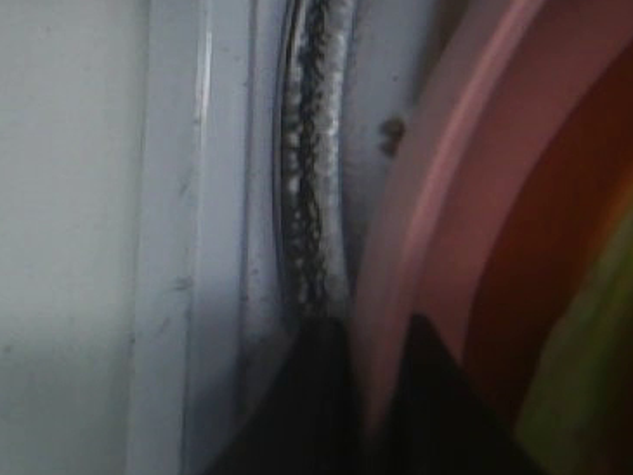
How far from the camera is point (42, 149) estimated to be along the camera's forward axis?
0.169 m

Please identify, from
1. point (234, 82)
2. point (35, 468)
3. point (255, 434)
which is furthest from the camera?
point (35, 468)

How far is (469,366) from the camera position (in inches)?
4.81

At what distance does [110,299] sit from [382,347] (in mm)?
86

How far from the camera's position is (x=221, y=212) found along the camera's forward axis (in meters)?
0.137

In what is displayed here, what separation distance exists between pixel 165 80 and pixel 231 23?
19 mm

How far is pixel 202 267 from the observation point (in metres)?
0.137

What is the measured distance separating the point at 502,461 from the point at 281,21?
0.082 meters

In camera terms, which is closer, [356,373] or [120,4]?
[356,373]

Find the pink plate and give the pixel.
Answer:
(496, 123)

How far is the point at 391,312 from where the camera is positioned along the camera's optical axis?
0.330ft

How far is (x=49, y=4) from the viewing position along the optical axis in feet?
0.555

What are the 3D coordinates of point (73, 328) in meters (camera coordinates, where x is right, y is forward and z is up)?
(-0.047, 0.173, -0.017)

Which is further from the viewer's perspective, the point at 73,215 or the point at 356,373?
the point at 73,215

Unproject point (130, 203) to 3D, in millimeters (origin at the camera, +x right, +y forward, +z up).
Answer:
(-37, 178, 7)

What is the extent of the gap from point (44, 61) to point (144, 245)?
0.145ft

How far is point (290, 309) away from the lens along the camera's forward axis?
0.438 ft

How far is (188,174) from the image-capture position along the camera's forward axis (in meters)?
0.137
